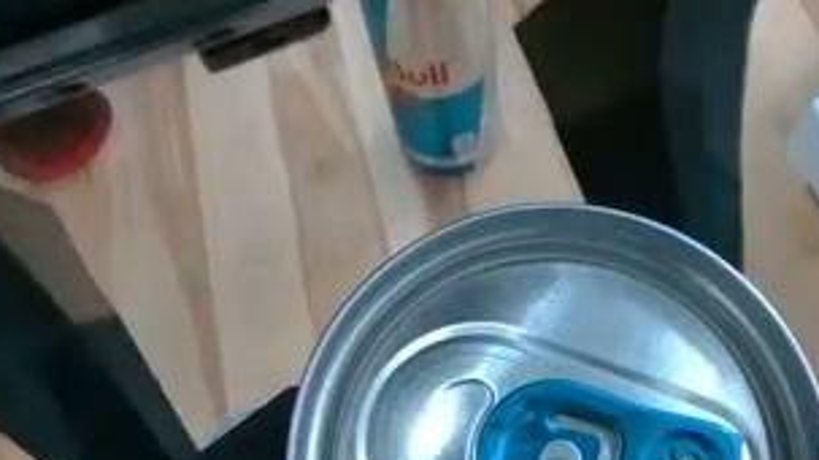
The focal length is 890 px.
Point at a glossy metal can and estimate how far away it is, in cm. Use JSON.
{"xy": [425, 9], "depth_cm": 33.4}
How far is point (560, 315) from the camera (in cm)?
9.0
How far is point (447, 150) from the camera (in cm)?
41.3
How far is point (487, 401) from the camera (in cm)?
8.7
